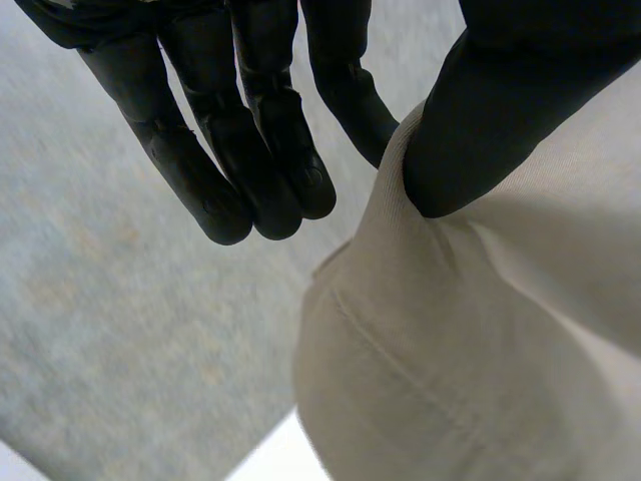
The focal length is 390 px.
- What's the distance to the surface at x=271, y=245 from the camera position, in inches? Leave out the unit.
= 26.9
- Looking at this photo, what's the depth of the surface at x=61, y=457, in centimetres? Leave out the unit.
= 58.6
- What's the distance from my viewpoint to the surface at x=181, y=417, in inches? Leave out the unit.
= 25.2
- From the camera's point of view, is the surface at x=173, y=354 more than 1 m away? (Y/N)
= N
